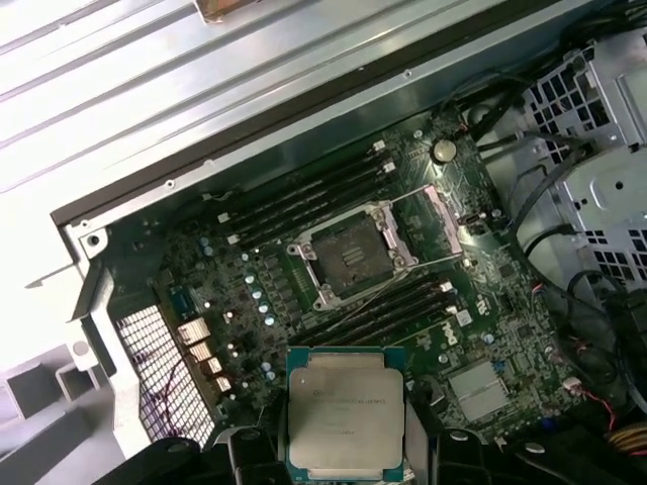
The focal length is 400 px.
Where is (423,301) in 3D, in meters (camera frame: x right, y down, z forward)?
(0.090, 0.048, 0.360)

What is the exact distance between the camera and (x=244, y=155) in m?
0.210

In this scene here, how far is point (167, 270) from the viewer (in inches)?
13.23

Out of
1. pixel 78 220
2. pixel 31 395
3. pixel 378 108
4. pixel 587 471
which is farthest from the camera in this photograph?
pixel 31 395

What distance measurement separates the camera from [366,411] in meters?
0.149

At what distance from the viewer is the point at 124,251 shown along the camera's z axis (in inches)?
10.00

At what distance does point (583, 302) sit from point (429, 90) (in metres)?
0.229

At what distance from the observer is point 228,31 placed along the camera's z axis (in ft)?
1.235

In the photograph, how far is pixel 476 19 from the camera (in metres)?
0.208

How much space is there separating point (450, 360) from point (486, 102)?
24.5 centimetres

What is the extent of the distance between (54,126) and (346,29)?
0.954 feet

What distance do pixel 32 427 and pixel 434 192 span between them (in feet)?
1.391

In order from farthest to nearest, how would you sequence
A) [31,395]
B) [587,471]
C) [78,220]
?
[31,395] > [78,220] > [587,471]

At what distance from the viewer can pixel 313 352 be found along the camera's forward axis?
15.3cm

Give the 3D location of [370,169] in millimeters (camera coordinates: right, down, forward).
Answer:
(43, -70, 357)

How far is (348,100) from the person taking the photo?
209 mm

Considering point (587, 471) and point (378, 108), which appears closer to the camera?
point (587, 471)

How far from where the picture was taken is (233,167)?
8.57 inches

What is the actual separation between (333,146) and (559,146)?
0.202 metres

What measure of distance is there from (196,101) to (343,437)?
33.4cm

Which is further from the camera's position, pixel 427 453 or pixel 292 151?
pixel 292 151

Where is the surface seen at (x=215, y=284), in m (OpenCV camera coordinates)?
(-0.096, 0.033, 0.362)

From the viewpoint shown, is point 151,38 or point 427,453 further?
point 151,38
